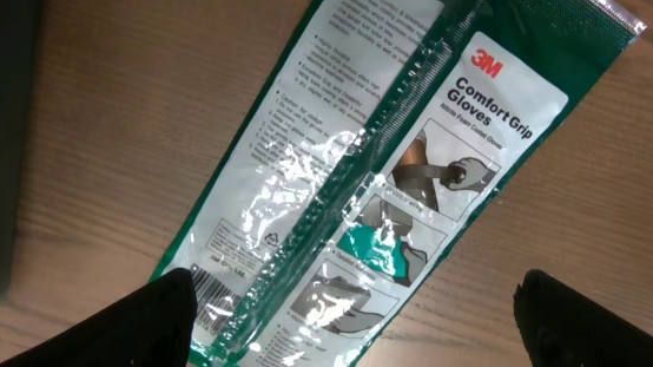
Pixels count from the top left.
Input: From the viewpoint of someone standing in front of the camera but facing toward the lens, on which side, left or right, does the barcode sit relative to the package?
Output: Right.
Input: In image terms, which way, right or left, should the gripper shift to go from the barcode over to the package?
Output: Right.
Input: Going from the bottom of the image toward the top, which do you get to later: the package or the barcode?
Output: The package.
